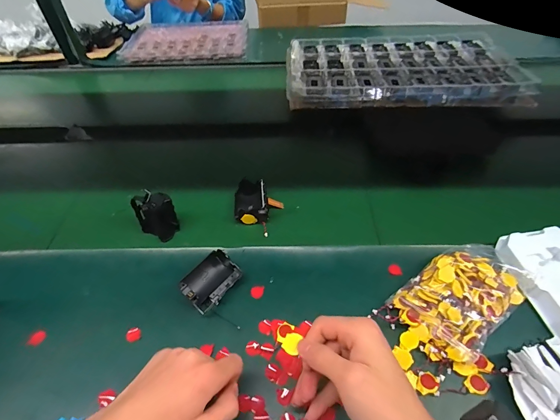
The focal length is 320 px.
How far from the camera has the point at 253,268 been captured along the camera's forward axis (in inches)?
17.14

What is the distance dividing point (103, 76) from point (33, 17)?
0.30 meters

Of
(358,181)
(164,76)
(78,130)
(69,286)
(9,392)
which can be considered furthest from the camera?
(164,76)

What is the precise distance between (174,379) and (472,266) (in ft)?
1.19

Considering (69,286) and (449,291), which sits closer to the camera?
(449,291)

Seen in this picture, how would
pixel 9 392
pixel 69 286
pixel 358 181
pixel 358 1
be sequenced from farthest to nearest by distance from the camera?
1. pixel 358 1
2. pixel 358 181
3. pixel 69 286
4. pixel 9 392

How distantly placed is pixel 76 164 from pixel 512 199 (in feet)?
2.65

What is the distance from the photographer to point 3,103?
88.3 cm

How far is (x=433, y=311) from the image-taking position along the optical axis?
379 millimetres

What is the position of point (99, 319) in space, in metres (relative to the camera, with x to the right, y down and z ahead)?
(-0.225, 0.137, 0.397)

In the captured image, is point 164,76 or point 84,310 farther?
point 164,76

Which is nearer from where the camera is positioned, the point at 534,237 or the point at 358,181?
the point at 534,237

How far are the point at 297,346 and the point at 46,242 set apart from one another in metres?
0.43

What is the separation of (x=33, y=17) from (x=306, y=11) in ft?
2.85

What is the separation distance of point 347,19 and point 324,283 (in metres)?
1.11

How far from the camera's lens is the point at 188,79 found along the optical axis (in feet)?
3.09

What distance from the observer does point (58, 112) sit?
3.031ft

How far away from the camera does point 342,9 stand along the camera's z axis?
1.14 meters

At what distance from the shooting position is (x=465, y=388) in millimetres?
340

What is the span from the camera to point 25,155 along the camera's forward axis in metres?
0.65

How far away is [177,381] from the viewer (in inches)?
10.10

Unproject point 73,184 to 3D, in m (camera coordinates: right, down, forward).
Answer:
(-0.416, -0.052, 0.643)

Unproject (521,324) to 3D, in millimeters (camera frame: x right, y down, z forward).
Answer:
(291, 137, 384)
